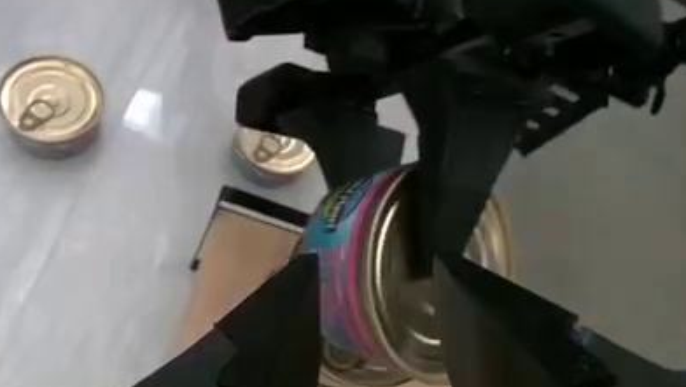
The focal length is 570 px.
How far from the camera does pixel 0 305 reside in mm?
444

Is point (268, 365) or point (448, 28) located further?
point (448, 28)

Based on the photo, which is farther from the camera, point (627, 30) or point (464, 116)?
point (464, 116)

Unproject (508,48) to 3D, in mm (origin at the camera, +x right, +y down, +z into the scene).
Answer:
(53, -47, 184)

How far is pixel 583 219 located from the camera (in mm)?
1837

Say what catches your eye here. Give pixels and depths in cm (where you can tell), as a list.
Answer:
- board [266,274]
- gold-lidded tin [408,293]: 19.5 cm

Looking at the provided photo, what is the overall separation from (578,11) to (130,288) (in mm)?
433

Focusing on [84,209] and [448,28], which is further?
[84,209]

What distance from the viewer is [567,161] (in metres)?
1.909

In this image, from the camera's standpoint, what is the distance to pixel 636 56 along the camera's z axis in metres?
0.192

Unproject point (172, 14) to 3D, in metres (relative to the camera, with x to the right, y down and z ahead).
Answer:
(-0.185, -0.194, 0.606)

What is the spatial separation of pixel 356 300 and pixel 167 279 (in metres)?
0.351

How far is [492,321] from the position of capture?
3.06 inches

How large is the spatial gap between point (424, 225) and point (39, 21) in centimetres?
51.2

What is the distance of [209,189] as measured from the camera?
0.546 meters

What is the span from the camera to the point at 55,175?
498 millimetres

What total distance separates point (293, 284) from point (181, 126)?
502 millimetres

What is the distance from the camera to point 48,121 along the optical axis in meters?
0.472
